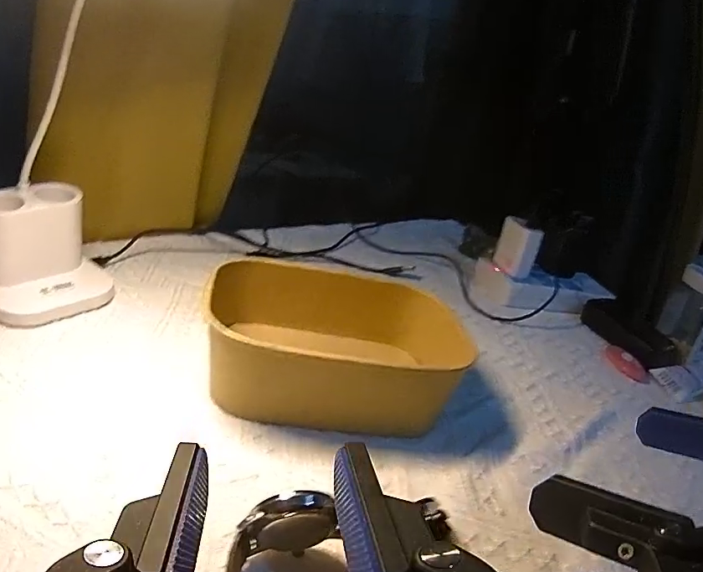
(1) Work out how far the point at (84, 502) is from the camera's viewpoint. A rough figure will do. Don't use digits.
Solution: one hundred ninety-five millimetres
(2) Work out how far the point at (142, 120) is from the camera's viewpoint. A rough figure will do. Don't use digits.
Solution: four hundred thirteen millimetres
(3) Work out how far the point at (193, 31) is from the camera's viewpoint. A rough figure will do. Don't use digits.
Solution: three hundred eighty-nine millimetres
(4) Work out how far the point at (7, 532) is from the camera's viewpoint. A rough figure will do. Don't use digits.
Solution: one hundred sixty-four millimetres
(5) Work out how far the point at (305, 410) is from the camera's viewpoint. A rough figure will do. Don't use digits.
Solution: two hundred eighty-two millimetres
(6) Work out how far the point at (192, 192) is from the camera's viewpoint. A rough figure will do. Don't use digits.
Solution: four hundred eighty-eight millimetres
